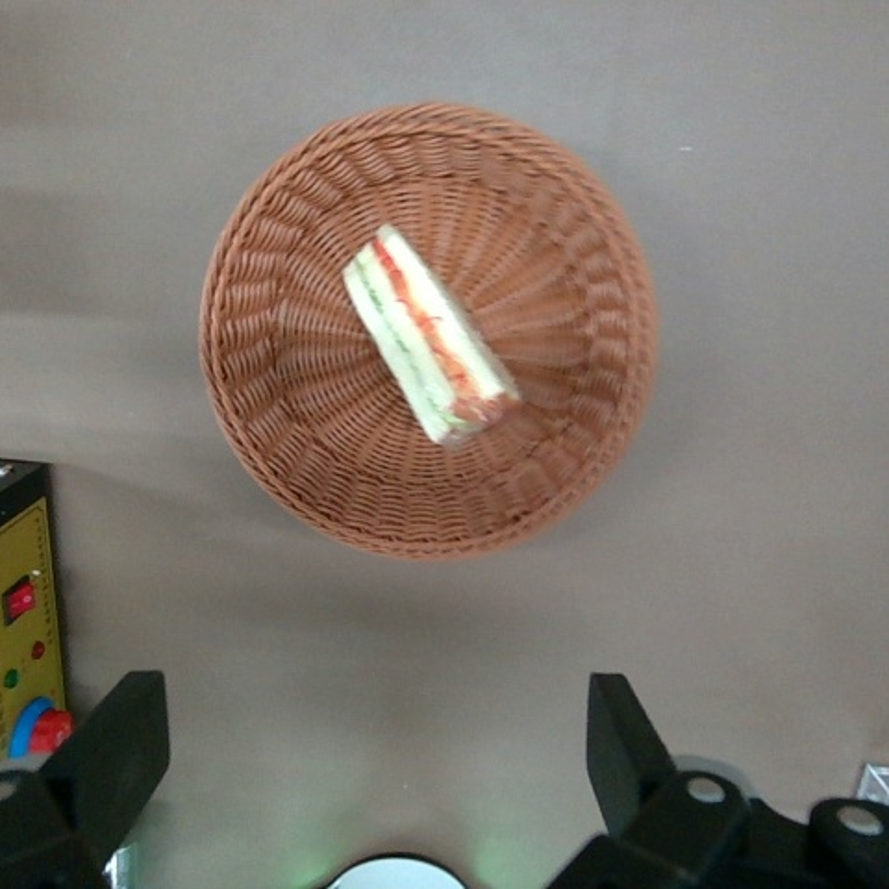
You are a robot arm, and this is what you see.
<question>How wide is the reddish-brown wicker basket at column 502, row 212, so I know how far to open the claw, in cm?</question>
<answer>around 29.1 cm</answer>
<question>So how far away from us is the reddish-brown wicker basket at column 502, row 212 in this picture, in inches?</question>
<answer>around 18.6 in</answer>
